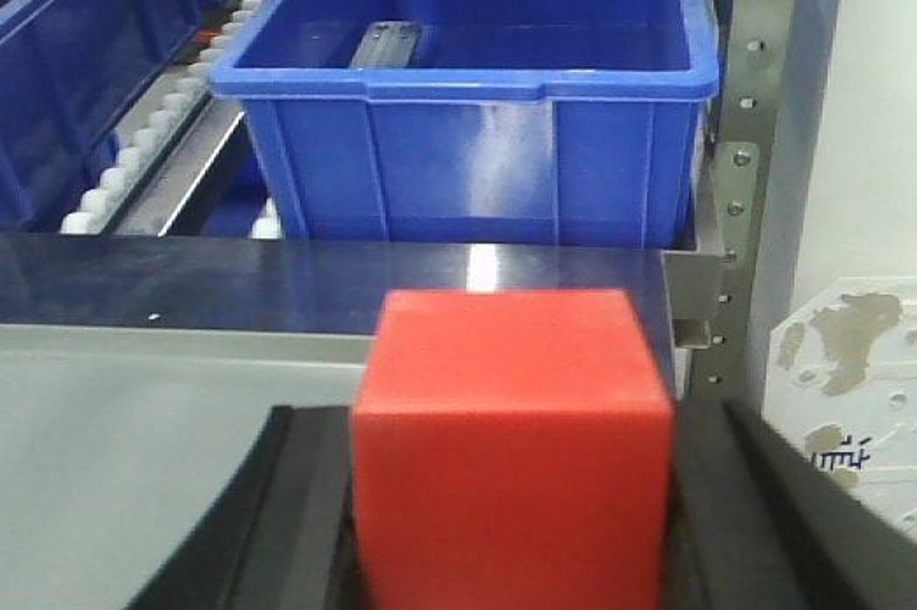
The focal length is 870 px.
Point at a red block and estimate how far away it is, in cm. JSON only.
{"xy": [509, 477], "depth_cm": 9.2}
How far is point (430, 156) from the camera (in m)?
0.609
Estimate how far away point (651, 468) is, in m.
0.092
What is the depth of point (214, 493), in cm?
43.3
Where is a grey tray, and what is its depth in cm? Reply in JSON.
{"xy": [65, 430], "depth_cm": 47.5}
